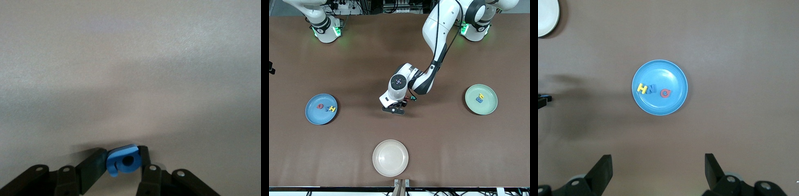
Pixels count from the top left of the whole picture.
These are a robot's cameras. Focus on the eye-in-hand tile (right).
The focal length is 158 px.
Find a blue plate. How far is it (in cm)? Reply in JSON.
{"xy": [675, 104], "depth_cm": 57.8}
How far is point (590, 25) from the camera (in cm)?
55.4
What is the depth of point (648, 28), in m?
0.549
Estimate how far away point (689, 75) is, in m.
0.571
